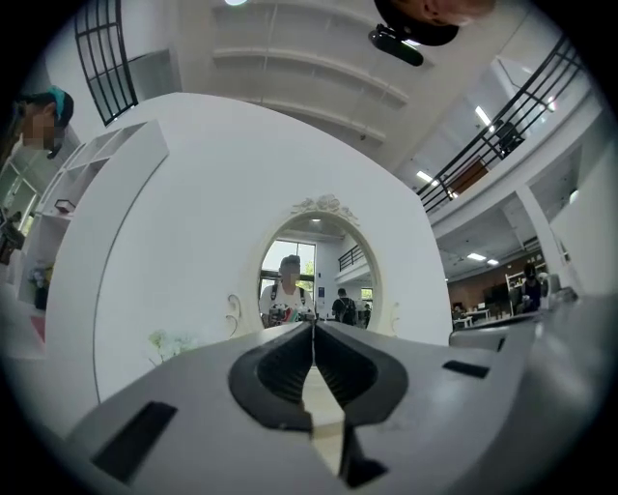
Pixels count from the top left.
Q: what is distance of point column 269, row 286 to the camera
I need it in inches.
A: Approximately 18.3 in.
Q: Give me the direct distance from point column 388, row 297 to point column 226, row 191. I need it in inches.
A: Approximately 31.3 in.
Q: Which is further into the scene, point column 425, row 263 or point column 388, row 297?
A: Point column 425, row 263.
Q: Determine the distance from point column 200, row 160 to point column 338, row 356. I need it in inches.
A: Approximately 37.6 in.
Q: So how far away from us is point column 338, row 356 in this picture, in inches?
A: Approximately 2.9 in.
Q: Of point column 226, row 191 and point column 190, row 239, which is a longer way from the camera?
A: Point column 226, row 191.
